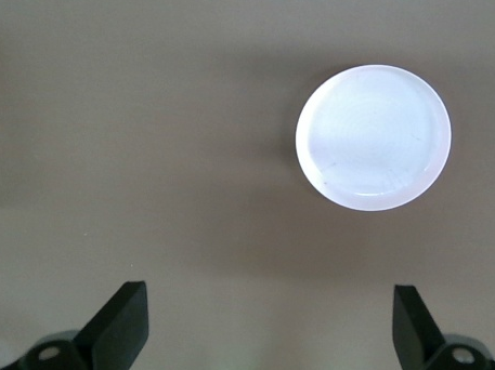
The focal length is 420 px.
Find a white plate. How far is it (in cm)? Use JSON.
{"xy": [375, 124], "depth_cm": 51.6}
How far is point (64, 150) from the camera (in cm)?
55.5
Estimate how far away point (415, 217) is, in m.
0.554
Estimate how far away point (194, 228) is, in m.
0.581
